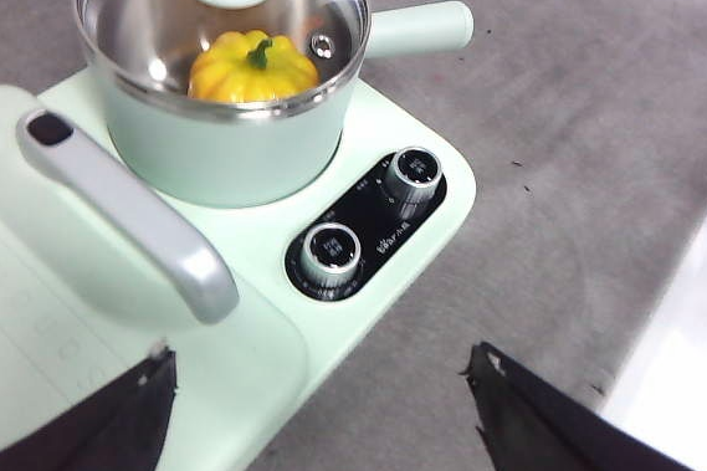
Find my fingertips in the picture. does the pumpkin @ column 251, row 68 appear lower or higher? higher
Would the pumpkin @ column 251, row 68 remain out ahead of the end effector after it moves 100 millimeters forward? yep
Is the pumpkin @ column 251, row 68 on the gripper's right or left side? left
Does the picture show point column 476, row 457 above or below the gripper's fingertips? below
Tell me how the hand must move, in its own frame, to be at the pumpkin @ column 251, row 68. 44 millimeters to the left, 43 millimeters up, 235 millimeters forward
